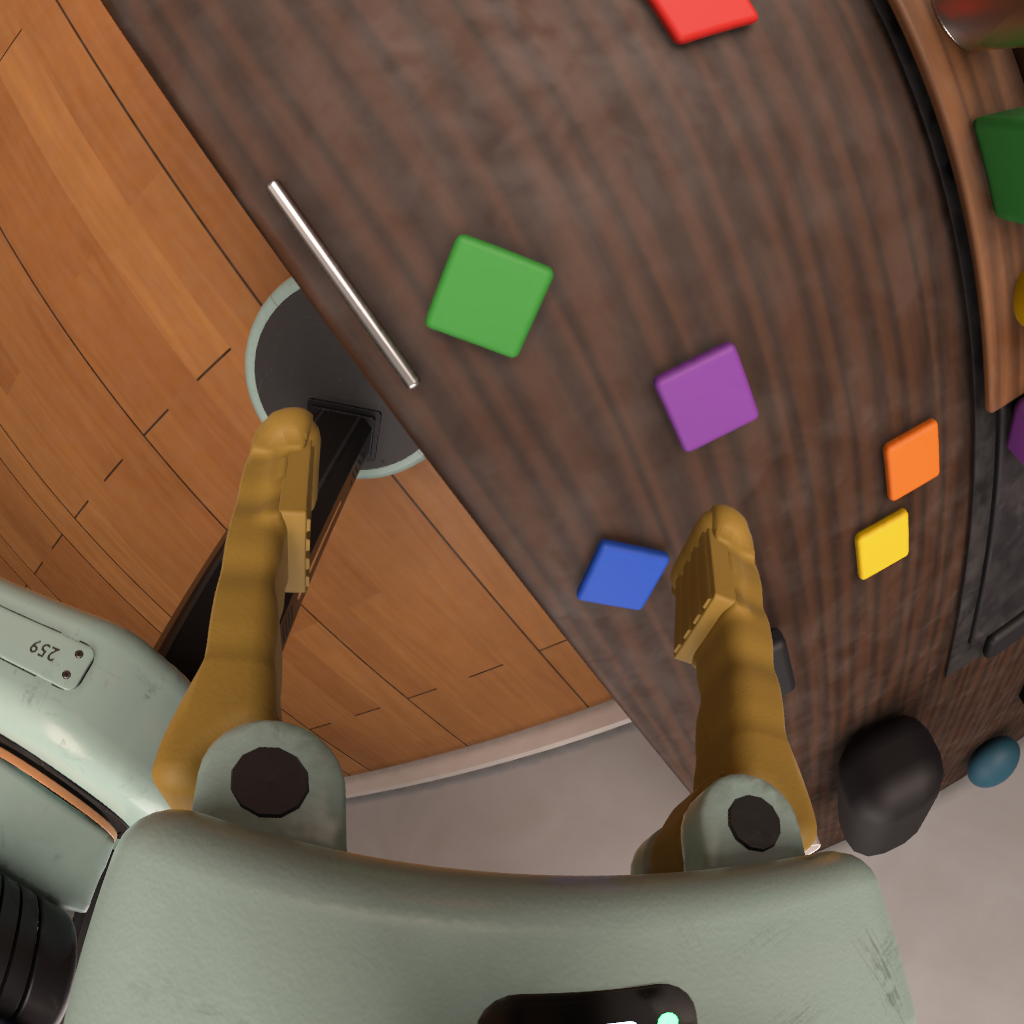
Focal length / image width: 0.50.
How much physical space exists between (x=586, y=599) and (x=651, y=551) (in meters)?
0.065

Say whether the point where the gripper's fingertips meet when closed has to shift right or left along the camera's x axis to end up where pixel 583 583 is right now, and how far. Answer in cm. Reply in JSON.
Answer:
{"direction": "right", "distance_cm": 5.7}

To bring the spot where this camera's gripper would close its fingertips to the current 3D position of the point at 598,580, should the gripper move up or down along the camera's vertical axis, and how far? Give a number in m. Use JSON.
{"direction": "down", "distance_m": 0.056}

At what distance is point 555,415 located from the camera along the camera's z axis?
33.0 cm

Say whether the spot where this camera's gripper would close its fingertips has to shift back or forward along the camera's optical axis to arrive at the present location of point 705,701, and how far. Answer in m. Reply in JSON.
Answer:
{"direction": "back", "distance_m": 0.039}

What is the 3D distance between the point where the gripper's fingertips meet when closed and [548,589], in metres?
0.288

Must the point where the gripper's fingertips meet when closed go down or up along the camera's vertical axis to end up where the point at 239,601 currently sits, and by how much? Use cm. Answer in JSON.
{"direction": "down", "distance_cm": 1.7}

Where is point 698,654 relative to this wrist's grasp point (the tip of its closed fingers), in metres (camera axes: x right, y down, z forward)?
(0.044, 0.036, -0.025)

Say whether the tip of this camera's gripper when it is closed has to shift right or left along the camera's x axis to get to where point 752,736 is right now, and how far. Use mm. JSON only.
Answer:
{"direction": "right", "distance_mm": 41}

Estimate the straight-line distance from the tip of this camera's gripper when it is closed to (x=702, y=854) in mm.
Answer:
98

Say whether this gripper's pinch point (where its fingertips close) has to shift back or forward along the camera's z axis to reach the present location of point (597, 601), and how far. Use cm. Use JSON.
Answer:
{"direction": "forward", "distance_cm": 27.1}

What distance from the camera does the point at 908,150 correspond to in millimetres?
212

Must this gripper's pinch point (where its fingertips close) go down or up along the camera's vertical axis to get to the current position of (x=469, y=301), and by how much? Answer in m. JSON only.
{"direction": "up", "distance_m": 0.117}

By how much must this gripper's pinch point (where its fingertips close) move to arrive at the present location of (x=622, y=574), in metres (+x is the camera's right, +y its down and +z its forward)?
(0.086, 0.051, 0.256)

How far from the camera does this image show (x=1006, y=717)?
0.699 metres

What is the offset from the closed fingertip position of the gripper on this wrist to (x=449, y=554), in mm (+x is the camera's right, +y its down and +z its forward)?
(-163, 114, 1199)

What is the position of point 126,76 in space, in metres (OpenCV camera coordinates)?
(-0.847, -0.956, 0.604)

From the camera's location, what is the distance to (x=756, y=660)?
0.305ft

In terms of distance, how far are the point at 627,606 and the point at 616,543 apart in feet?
0.210

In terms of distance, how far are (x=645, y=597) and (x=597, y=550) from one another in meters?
0.064
